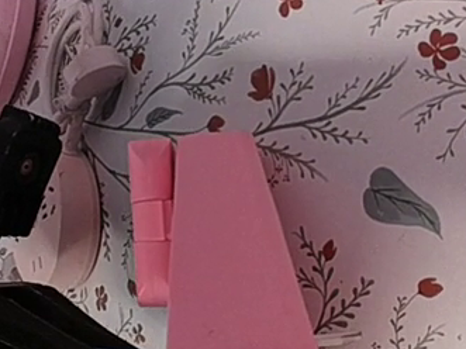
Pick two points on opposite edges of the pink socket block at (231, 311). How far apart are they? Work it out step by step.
Actual span ≈ 3.0 cm
Endpoints: (167, 326), (301, 296)
Apparent span = sqrt((301 - 167)^2 + (326 - 296)^2) = 137 px
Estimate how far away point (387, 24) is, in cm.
16.4
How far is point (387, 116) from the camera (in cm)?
16.2
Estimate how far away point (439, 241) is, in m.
0.14
